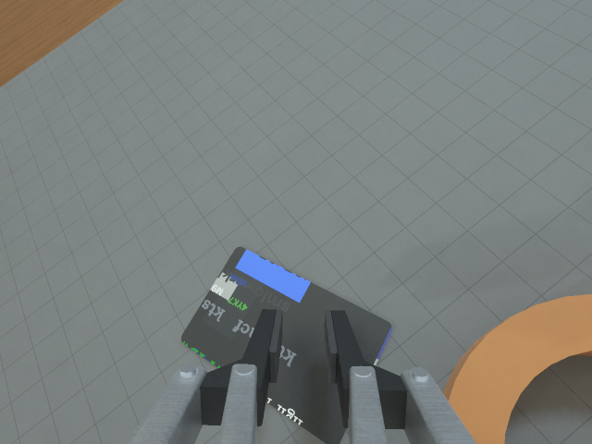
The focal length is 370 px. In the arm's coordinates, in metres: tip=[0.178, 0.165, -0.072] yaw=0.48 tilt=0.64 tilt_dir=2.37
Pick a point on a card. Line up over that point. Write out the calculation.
Card: at (302, 339)
Where the gripper would land, going straight down: (313, 330)
Gap right in the picture ~ -0.005 m
Gap up in the picture ~ -0.004 m
Picture right, in the arm's axes = (cos(yaw), sin(yaw)) = (cos(0.48), sin(0.48)) = (0.887, 0.462)
Picture up, in the arm's axes = (-sin(yaw), cos(yaw)) = (-0.462, 0.887)
Move = gap right * picture right + gap up * picture up = -0.005 * (0.887, 0.462) + (-0.004) * (-0.462, 0.887) = (-0.003, -0.006) m
Goal = tip + move = (0.178, 0.165) + (-0.003, -0.006) = (0.175, 0.159) m
Distance to move = sqrt((-0.003)**2 + (-0.006)**2) = 0.007 m
Lined up before the move (within 0.02 m)? 0.007 < 0.02, so yes
